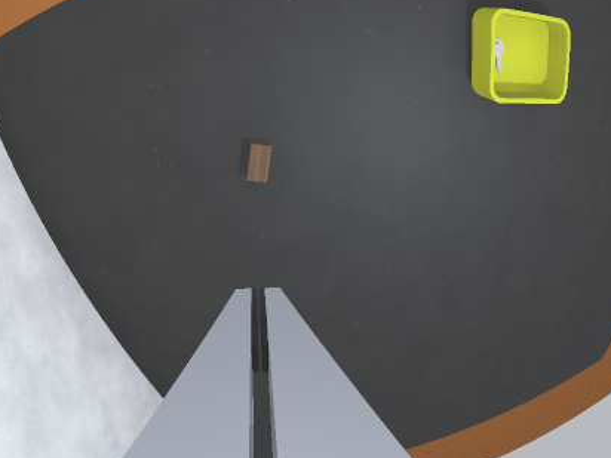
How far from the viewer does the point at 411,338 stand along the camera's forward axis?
0.602 metres

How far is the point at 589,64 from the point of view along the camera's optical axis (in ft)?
1.251

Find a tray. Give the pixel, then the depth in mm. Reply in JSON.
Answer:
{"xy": [521, 58], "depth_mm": 364}

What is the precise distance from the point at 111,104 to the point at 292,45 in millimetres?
201

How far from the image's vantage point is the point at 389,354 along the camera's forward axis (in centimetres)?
61.7

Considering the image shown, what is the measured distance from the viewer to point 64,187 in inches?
14.37

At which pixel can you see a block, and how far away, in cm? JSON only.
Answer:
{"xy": [258, 160], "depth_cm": 37.4}

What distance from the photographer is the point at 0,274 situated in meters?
0.289

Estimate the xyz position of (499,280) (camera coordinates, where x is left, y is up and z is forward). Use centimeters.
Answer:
(-33.7, -9.3, 56.5)

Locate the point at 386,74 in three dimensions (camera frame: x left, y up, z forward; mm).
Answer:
(-91, 163, 359)

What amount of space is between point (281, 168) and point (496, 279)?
421mm

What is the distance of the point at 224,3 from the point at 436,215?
0.365 metres

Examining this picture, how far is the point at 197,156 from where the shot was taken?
0.375 metres

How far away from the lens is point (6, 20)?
0.666 meters

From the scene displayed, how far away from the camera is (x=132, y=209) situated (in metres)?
0.396

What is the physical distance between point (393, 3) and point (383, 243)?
29.6 cm
